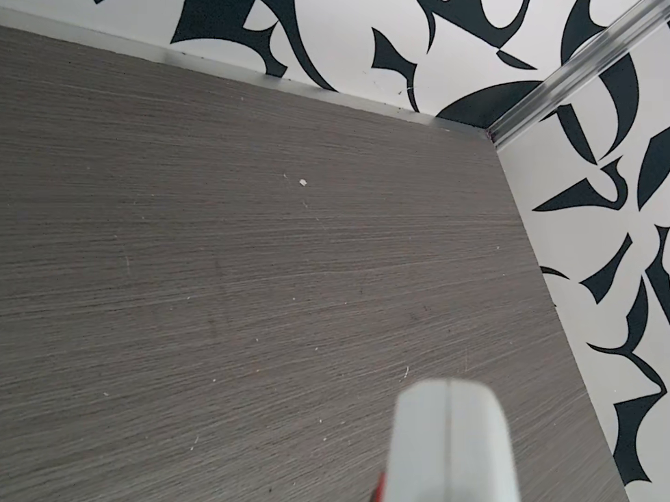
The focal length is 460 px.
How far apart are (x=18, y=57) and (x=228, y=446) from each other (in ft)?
1.019

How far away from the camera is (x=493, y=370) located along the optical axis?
1.752 feet

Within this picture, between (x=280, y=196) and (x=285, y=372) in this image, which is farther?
(x=280, y=196)

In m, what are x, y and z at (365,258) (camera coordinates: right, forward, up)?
(0.037, 0.499, -0.007)

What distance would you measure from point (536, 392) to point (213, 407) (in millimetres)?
405

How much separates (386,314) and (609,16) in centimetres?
52.2

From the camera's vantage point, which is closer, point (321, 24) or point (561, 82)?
point (321, 24)

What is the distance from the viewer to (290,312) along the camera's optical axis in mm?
429

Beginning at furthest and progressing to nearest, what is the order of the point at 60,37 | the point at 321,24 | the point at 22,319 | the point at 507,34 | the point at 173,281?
the point at 507,34 > the point at 321,24 > the point at 60,37 > the point at 173,281 > the point at 22,319

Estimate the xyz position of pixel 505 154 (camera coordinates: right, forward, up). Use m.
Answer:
(0.314, 0.796, 0.166)

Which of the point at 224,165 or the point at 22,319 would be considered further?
the point at 224,165

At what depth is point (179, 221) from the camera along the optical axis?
1.351 feet

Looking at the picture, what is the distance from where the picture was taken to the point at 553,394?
1.886 feet

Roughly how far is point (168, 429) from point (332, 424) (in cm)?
12.6

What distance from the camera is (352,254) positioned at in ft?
1.618

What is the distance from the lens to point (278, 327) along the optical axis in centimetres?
41.6

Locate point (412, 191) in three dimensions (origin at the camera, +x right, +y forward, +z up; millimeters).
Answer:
(104, 585, 72)

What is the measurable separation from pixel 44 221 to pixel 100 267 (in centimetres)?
4.3

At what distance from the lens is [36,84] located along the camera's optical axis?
1.313 feet

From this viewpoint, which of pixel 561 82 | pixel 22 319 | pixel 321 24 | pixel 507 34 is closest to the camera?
pixel 22 319

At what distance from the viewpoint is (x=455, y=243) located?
0.590m

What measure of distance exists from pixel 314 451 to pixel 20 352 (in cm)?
20.4

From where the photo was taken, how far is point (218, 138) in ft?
1.523
